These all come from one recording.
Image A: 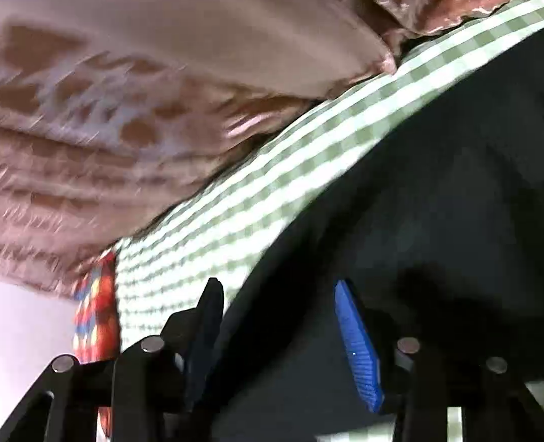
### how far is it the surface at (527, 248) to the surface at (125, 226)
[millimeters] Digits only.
531

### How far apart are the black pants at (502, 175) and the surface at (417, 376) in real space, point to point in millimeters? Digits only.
113

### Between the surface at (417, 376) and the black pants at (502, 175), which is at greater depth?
black pants at (502, 175)

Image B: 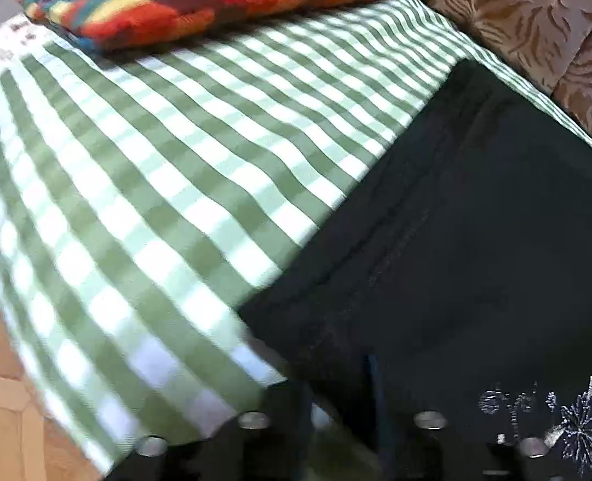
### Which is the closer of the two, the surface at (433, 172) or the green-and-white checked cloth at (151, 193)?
green-and-white checked cloth at (151, 193)

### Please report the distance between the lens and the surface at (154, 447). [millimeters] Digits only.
65

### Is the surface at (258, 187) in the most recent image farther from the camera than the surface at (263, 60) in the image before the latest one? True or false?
false

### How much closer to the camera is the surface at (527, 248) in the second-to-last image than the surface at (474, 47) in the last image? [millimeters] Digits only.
248

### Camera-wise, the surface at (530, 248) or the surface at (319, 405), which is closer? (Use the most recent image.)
surface at (319, 405)

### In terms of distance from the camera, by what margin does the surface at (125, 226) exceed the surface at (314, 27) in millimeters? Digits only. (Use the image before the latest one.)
317

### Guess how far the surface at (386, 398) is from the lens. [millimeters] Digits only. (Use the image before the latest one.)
64

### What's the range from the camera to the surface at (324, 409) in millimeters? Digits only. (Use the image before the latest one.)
171

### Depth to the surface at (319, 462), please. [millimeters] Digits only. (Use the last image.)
102

